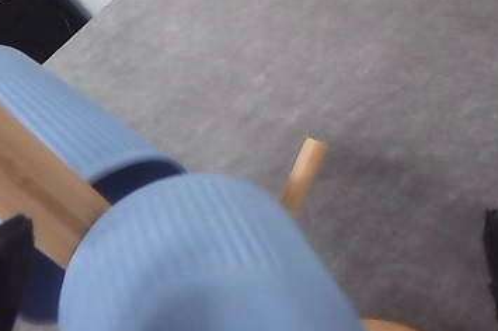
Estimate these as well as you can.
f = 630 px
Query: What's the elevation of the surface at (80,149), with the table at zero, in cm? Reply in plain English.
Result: It's 23.0cm up.
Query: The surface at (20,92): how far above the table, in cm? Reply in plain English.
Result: It's 23.8cm up.
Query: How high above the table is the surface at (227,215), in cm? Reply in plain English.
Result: Its height is 22.8cm.
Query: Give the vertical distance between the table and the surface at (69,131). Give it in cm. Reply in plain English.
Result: Its height is 23.0cm.
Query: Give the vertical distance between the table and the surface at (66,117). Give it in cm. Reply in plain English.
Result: Its height is 23.0cm.
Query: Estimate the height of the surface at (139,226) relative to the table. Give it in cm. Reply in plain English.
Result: Its height is 23.6cm.
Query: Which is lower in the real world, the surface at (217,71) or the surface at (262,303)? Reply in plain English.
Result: It's the surface at (217,71).
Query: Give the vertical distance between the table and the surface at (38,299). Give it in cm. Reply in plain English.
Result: Its height is 19.1cm.
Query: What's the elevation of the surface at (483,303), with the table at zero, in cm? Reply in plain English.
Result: Its height is 0.0cm.
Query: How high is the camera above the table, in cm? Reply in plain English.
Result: The camera is at 34.4cm.
